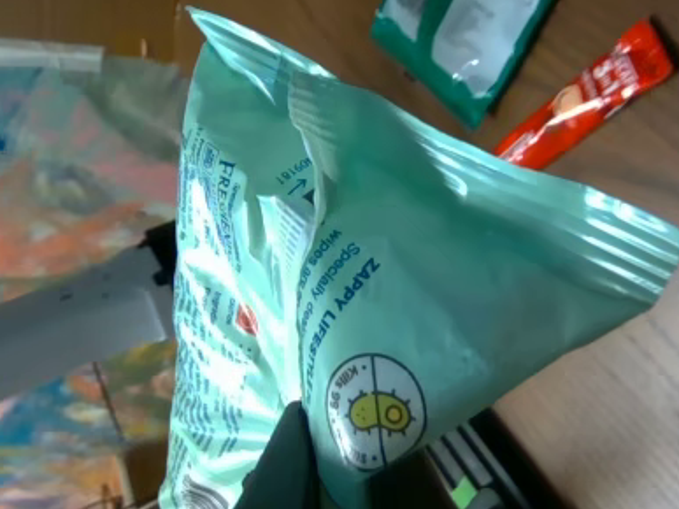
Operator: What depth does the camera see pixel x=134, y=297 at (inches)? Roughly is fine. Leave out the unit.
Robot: 16
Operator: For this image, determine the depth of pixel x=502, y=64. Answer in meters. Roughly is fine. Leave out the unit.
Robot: 0.34
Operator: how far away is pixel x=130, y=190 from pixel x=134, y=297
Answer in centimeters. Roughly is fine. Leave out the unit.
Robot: 71
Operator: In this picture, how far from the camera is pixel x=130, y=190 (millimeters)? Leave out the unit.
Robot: 1050
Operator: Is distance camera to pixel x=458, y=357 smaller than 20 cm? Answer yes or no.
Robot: Yes.
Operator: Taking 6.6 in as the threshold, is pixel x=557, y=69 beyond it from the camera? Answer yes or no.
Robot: Yes.
